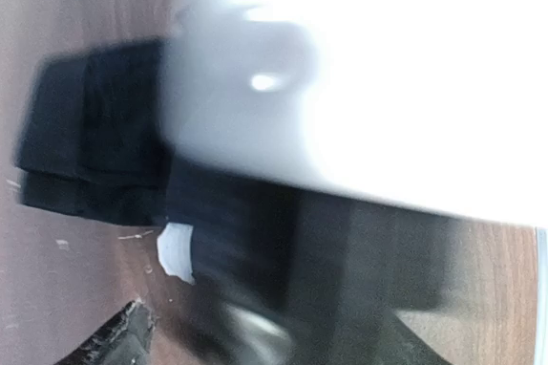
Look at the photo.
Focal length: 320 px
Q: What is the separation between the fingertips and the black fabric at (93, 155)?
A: ~4.0 inches
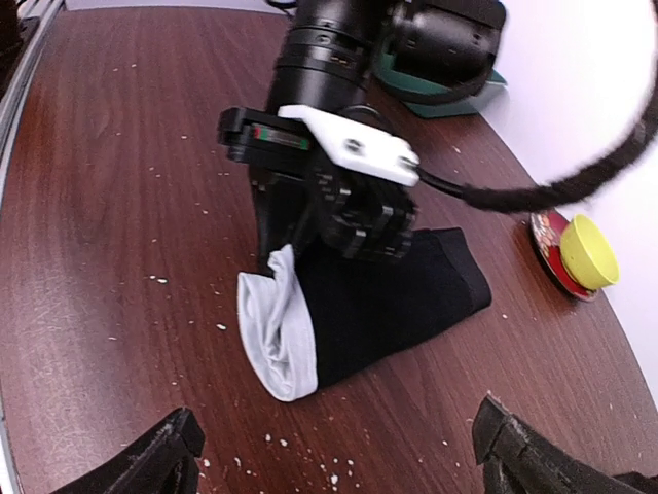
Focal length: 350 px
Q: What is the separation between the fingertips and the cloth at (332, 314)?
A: ~5.7 inches
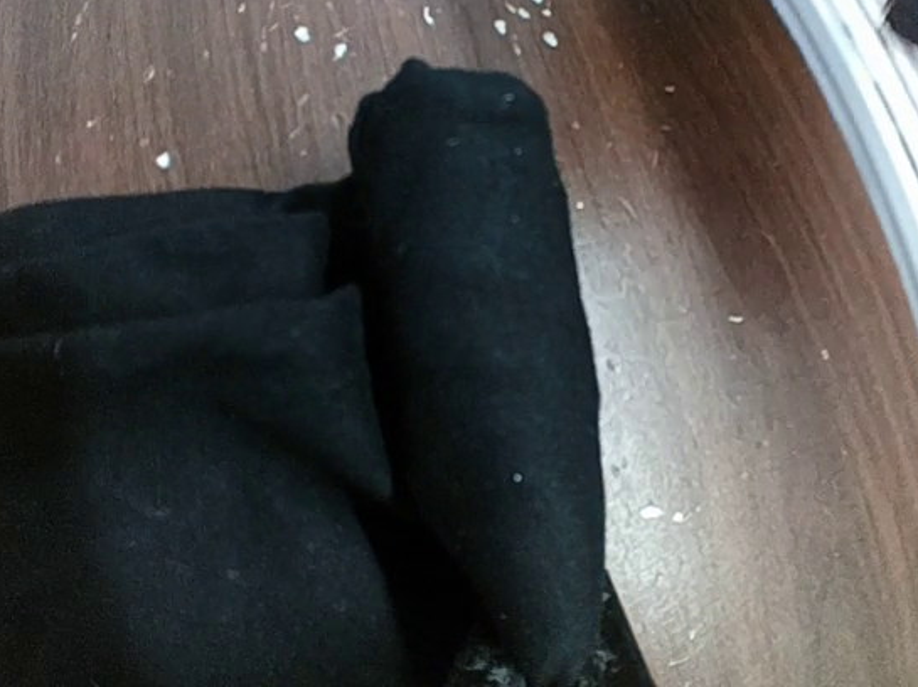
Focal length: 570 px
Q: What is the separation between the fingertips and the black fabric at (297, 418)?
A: ~2.2 inches
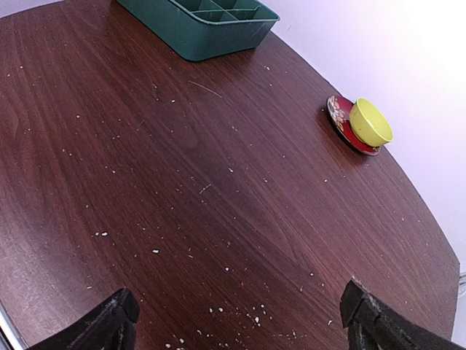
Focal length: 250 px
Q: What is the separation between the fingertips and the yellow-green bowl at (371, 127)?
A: ~16.9 inches
